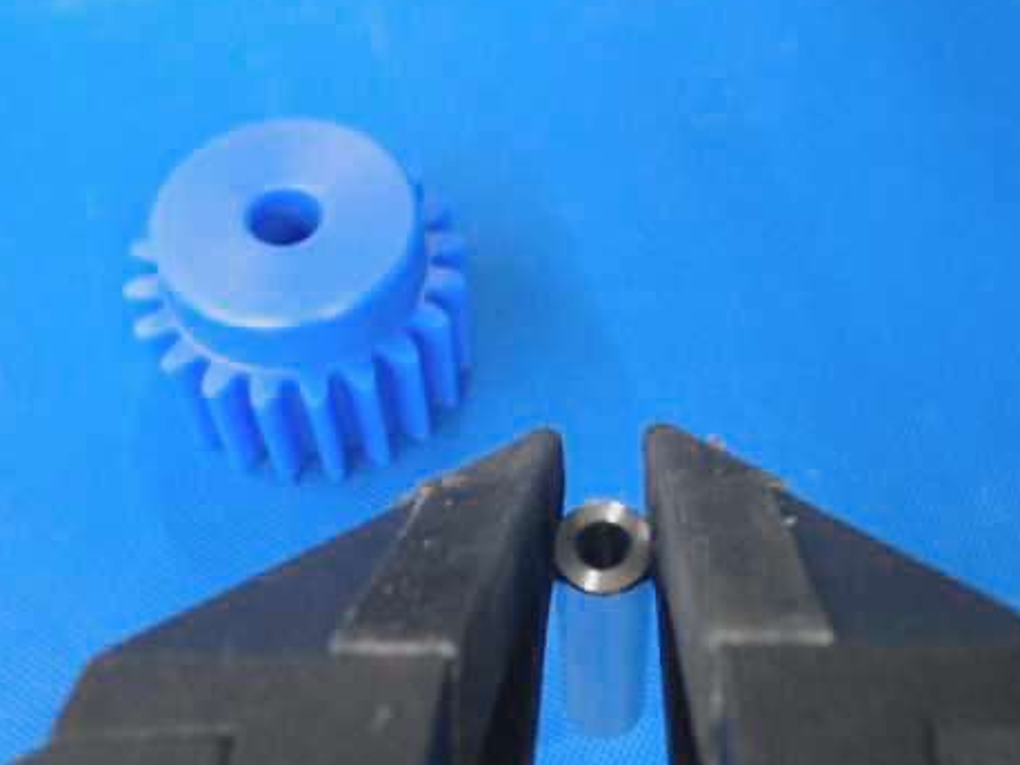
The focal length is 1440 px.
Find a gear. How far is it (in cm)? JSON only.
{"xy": [305, 321], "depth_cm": 25.0}
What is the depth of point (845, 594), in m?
0.11
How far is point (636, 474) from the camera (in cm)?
28.4
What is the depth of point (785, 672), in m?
0.10
